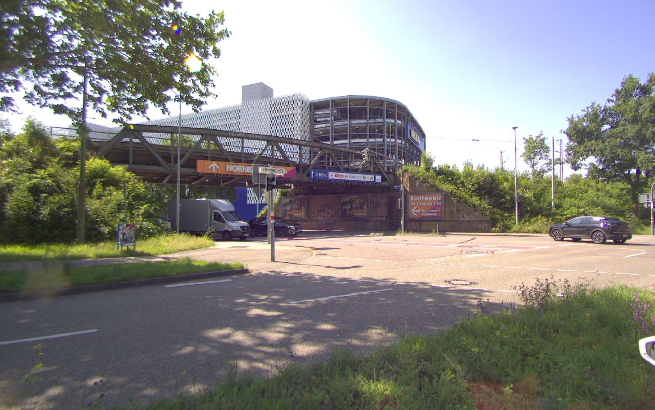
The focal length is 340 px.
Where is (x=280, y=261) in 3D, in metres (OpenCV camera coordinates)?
(-1.77, 1.84, 12.02)

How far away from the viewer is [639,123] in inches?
1913

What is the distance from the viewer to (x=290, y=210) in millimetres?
43504

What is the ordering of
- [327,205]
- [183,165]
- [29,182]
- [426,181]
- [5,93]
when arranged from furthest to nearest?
[327,205], [426,181], [183,165], [29,182], [5,93]

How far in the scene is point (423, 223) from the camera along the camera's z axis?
3671 centimetres

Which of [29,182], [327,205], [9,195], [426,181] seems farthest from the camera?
[327,205]

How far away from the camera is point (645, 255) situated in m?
13.1

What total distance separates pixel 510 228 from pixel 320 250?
82.3 ft

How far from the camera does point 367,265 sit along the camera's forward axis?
36.4ft

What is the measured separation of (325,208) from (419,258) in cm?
2943

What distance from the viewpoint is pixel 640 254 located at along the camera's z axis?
13722mm

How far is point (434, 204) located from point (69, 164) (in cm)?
3166

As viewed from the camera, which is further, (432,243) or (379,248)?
(432,243)

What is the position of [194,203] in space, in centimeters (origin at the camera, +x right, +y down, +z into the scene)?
(-1016, -31, 2522)

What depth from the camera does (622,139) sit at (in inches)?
2011

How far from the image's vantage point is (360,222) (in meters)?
39.6

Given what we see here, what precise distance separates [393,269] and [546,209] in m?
33.1

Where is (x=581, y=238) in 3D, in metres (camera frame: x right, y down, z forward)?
(16.55, 1.96, 22.14)

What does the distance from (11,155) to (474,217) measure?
36379 millimetres

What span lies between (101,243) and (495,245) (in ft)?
62.8

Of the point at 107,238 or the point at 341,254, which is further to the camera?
the point at 107,238

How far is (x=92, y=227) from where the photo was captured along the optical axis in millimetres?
16972

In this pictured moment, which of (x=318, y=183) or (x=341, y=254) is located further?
(x=318, y=183)
